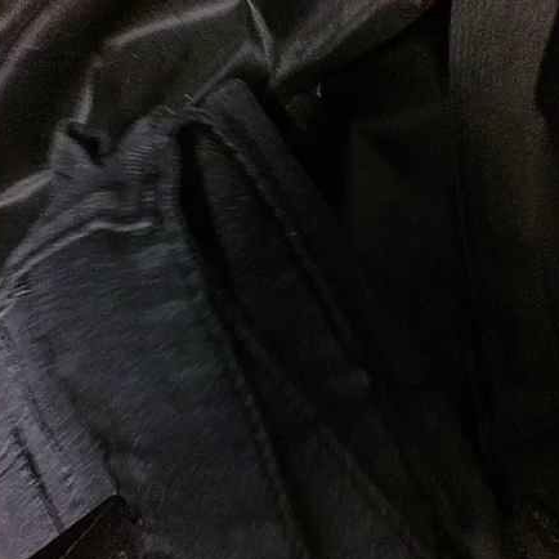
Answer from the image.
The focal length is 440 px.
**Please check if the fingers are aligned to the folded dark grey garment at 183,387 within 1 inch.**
no

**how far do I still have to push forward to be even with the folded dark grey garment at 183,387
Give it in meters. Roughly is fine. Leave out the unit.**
0.01

